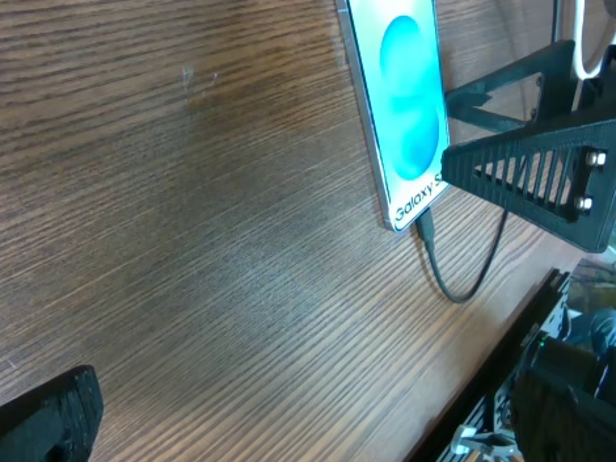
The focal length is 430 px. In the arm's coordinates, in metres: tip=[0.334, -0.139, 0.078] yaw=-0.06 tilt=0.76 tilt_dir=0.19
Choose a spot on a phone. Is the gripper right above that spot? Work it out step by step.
Phone: at (391, 32)
Where the gripper would land: (141, 271)
Offset right in the image ≈ 0.139 m
Offset up in the image ≈ 0.100 m
Image right, in the arm's axes = (cos(yaw), sin(yaw)) = (cos(-0.06), sin(-0.06)) = (0.998, -0.060)
Image up, in the arm's axes = (-sin(yaw), cos(yaw)) = (0.060, 0.998)
Move = offset right × image right + offset up × image up = 0.139 × (0.998, -0.060) + 0.100 × (0.060, 0.998) = (0.145, 0.091) m
Goal = tip + move = (0.334, -0.139) + (0.145, 0.091) = (0.479, -0.048) m
Length of the move = √(0.145² + 0.091²) = 0.171 m
Lined up (within 0.02 m)? 0.171 ≥ 0.02, so no
